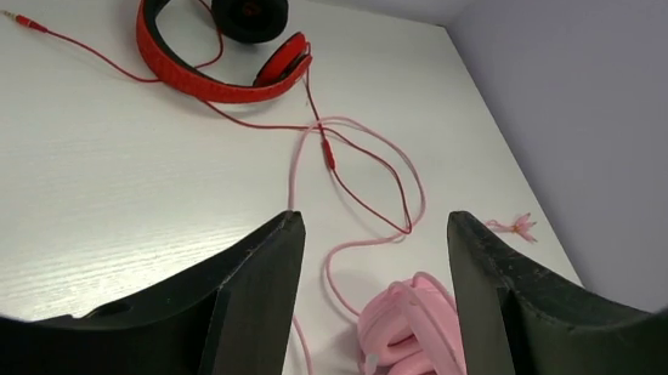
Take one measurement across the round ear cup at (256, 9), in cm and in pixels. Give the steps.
Physical size ~ 8.8 cm
Endpoints: (211, 9), (288, 9)
Size in the image = 288 - 211 = 77 px
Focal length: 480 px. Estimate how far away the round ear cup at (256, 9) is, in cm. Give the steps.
Distance = focal length * physical size / size in the image = 480 * 8.8 / 77 = 54.9 cm
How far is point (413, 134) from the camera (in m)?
0.750
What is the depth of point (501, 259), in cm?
10.0
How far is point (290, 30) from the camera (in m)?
0.677
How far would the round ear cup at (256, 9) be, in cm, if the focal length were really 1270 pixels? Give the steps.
Distance = focal length * physical size / size in the image = 1270 * 8.8 / 77 = 145.1 cm
